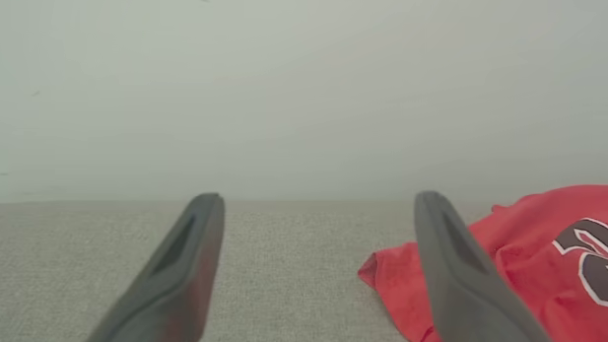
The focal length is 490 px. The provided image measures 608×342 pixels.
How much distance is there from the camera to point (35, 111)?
0.606 meters

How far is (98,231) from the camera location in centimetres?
40.3

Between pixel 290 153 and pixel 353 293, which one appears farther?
pixel 290 153

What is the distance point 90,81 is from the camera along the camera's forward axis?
59.2cm

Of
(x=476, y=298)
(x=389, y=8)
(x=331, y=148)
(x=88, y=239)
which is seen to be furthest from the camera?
(x=331, y=148)

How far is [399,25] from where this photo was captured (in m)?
0.576

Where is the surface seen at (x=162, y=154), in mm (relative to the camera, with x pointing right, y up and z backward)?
(-183, 21, -634)

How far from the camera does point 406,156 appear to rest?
0.648m

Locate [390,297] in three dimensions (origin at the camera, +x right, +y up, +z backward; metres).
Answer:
(0.056, -0.082, -0.310)

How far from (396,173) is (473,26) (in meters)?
0.214

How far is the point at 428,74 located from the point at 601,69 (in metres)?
0.237

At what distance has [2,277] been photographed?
0.341 meters

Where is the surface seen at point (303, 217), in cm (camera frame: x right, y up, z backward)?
(-0.1, -4.2, -43.3)

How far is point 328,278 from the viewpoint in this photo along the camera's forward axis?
0.342 metres

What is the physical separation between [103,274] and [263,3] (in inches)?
13.94

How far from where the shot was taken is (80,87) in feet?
1.950

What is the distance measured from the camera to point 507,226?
0.351 meters

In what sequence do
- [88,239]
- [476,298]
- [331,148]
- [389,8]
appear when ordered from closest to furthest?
[476,298], [88,239], [389,8], [331,148]

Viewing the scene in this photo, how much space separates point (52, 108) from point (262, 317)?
44.5 cm

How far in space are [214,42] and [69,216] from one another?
0.851 feet

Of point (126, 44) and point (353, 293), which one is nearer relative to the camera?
point (353, 293)

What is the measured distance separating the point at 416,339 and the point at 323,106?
0.378 meters
